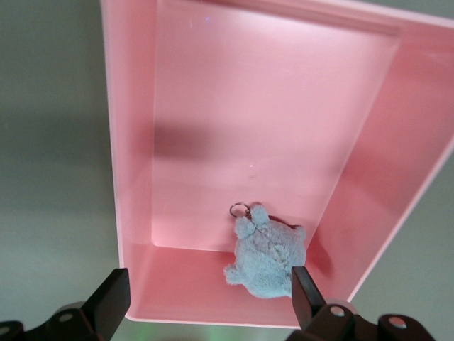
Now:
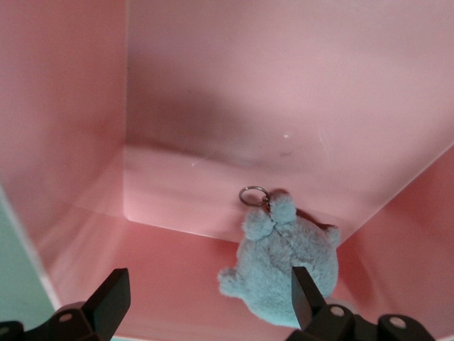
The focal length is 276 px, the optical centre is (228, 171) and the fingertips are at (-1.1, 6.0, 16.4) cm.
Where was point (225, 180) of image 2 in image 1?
[217, 202]
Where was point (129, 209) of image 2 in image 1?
[155, 237]
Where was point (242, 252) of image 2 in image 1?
[237, 249]
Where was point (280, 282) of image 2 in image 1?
[263, 260]
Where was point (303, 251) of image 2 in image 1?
[276, 238]
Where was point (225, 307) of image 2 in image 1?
[231, 293]
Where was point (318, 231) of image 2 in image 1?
[285, 227]
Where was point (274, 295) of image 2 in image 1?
[262, 271]
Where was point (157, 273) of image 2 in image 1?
[180, 277]
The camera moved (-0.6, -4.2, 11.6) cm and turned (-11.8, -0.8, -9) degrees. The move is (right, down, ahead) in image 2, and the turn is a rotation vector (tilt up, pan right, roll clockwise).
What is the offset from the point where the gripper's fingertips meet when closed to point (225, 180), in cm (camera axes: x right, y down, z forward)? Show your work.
Same point in image 1: (217, 202)
Lens distortion: small
Without the rotation = (217, 202) rotated by (11.8, 0.8, 9) degrees = (221, 143)
Disparity in y = 143 - 180 = -37 px
Pixels from centre = 143 - 171 = -28 px
Depth = (focal length · move down - pixels from centre · move ahead) / disparity = (276 · (-4.2) - (-28) · 11.6) / (-37) = (-1159.2 - (-324.8)) / (-37) = -834.4 / (-37) = 22.6 cm
Right of the camera = (x - centre x) · depth / focal length = (225 - 228) · 22.6 / 276 = -0.2 cm
Down from the camera = (y - centre y) · depth / focal length = (180 - 171) · 22.6 / 276 = 0.7 cm
Offset = (right, down, depth) - fingertips = (-0.2, 0.7, 22.6) - (-1.1, 6.0, 16.4) = (0.9, -5.3, 6.2) cm
Between the fingers? no
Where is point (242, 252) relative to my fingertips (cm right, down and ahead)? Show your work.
Same point in image 1: (237, 249)
Lens distortion: small
Without the rotation = (237, 249) rotated by (11.8, 0.8, 9) degrees = (233, 191)
Disparity in y = 191 - 252 = -61 px
Pixels from centre = 191 - 171 = 20 px
Depth = (focal length · move down - pixels from centre · move ahead) / disparity = (276 · (-4.2) - 20 · 11.6) / (-61) = (-1159.2 - 232) / (-61) = -1391.2 / (-61) = 22.8 cm
Right of the camera = (x - centre x) · depth / focal length = (242 - 228) · 22.8 / 276 = 1.2 cm
Down from the camera = (y - centre y) · depth / focal length = (252 - 171) · 22.8 / 276 = 6.7 cm
Offset = (right, down, depth) - fingertips = (1.2, 6.7, 22.8) - (-1.1, 6.0, 16.4) = (2.3, 0.7, 6.4) cm
Between the fingers? no
